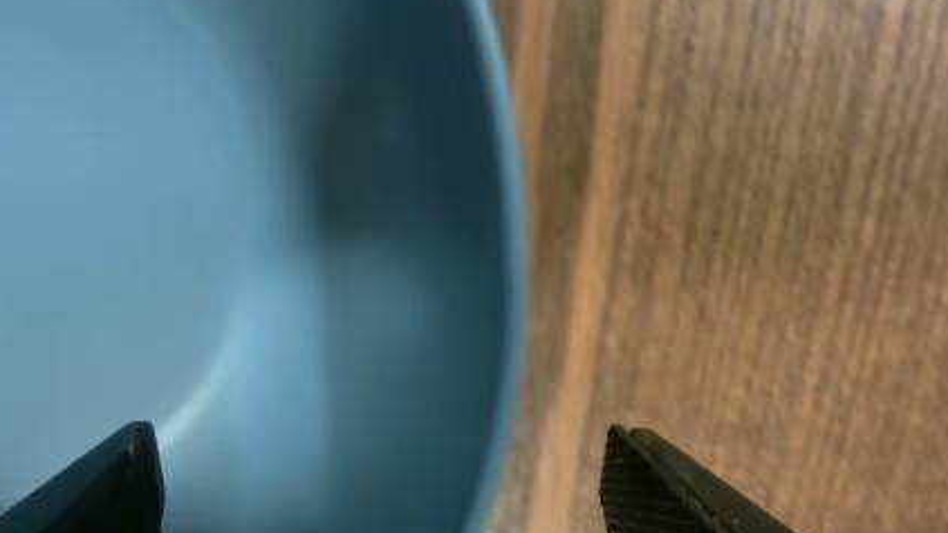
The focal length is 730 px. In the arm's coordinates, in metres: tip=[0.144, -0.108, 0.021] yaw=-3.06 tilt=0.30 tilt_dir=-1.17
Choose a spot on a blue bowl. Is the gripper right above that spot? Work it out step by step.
Blue bowl: pixel (106, 191)
Spot straight below the gripper: (408, 420)
Error right in the picture ~ -0.058 m
Error up in the picture ~ 0.030 m
Picture right, in the arm's axes = (cos(yaw), sin(yaw)) = (cos(-3.06), sin(-3.06)) = (-0.997, -0.082)
Picture up, in the arm's axes = (-sin(yaw), cos(yaw)) = (0.082, -0.997)
Move = error right * picture right + error up * picture up = -0.058 * (-0.997, -0.082) + 0.030 * (0.082, -0.997) = (0.060, -0.025) m
Target = tip + move = (0.144, -0.108) + (0.060, -0.025) = (0.204, -0.133) m
Length of the move = sqrt(0.060**2 + (-0.025)**2) = 0.065 m
Lined up (within 0.02 m)? 0.065 >= 0.02, so no
